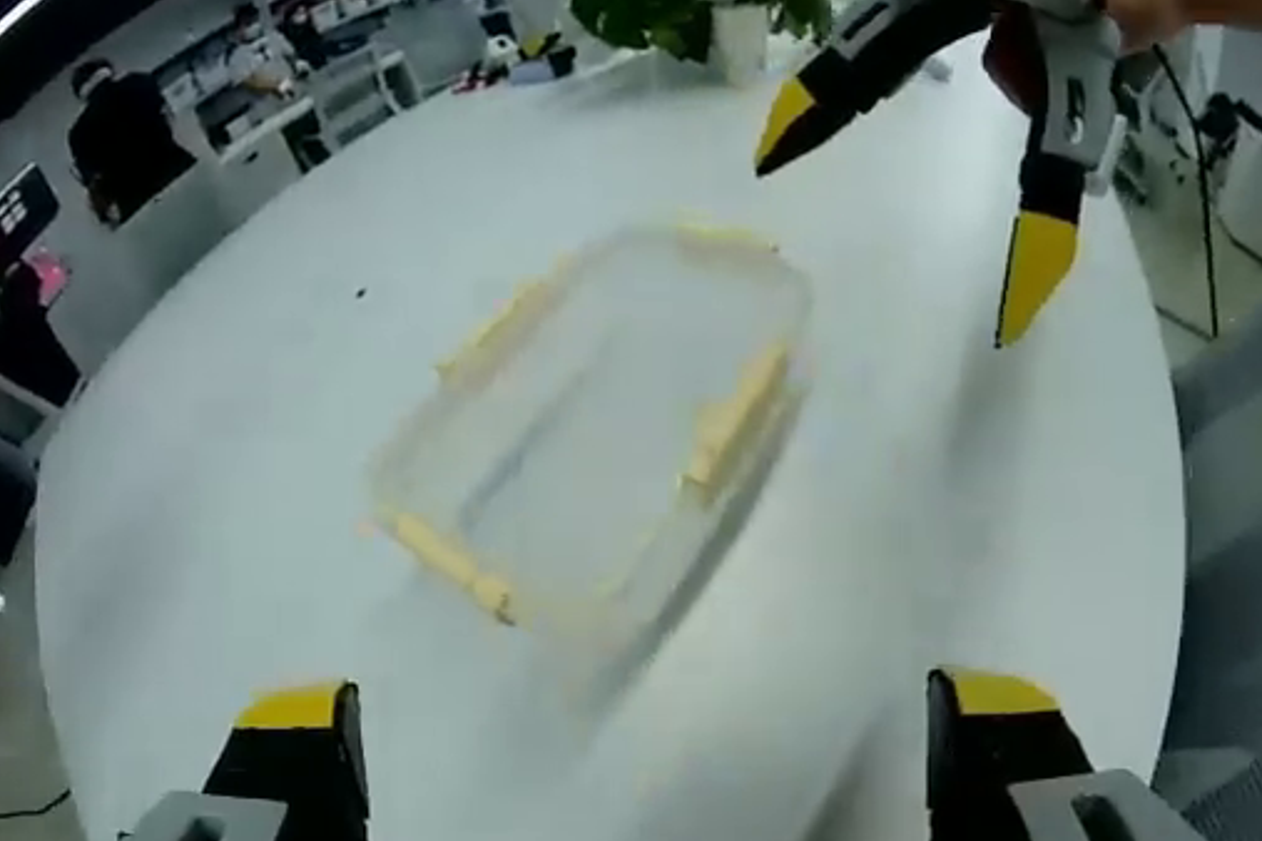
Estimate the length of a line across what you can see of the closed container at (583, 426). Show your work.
True span ≈ 13.7 cm
Edges: (485, 326), (738, 528)
Span in the image = √((738 − 485)² + (528 − 326)²) = 324 px
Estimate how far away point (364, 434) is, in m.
0.287
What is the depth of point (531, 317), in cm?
22.8
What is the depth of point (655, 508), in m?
0.230
